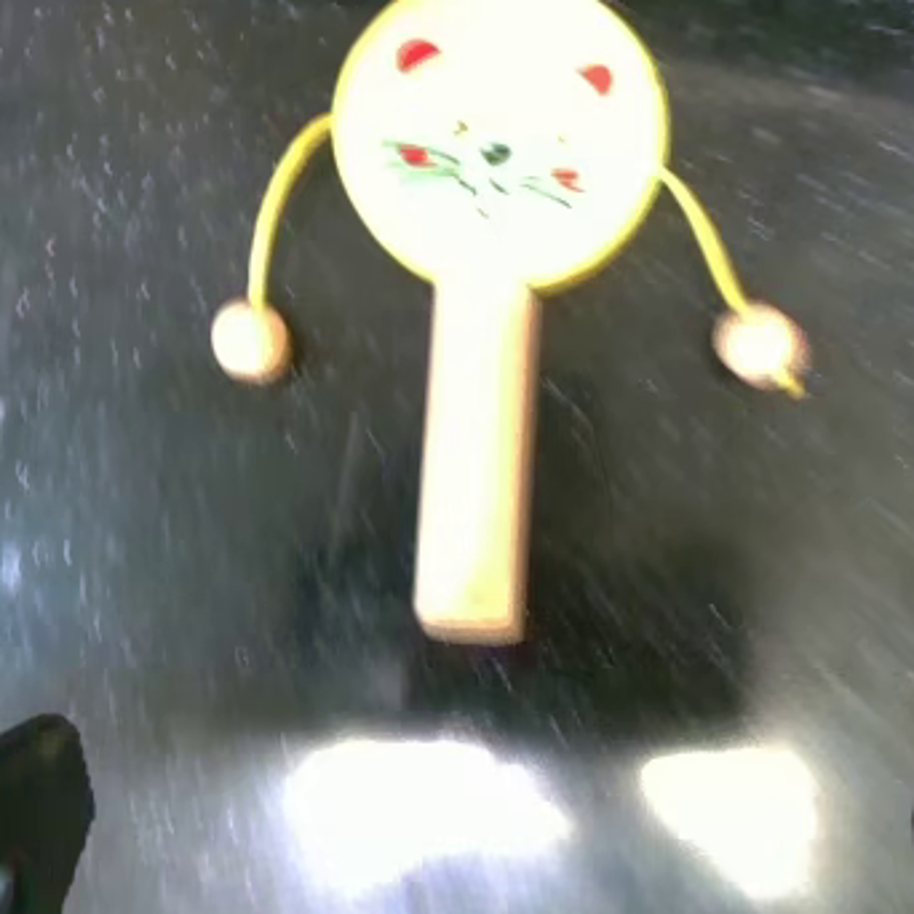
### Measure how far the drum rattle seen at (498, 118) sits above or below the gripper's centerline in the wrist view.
up 60 millimeters

